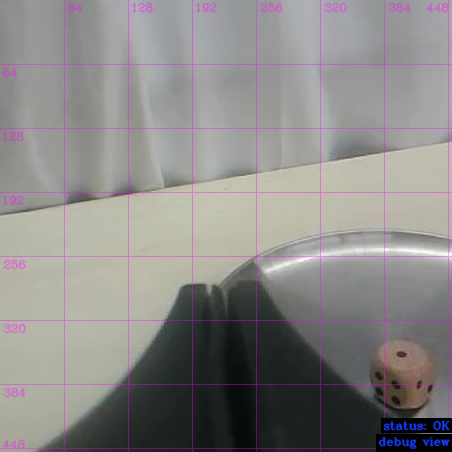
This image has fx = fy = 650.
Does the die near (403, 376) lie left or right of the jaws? right
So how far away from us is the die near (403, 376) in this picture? 363 mm
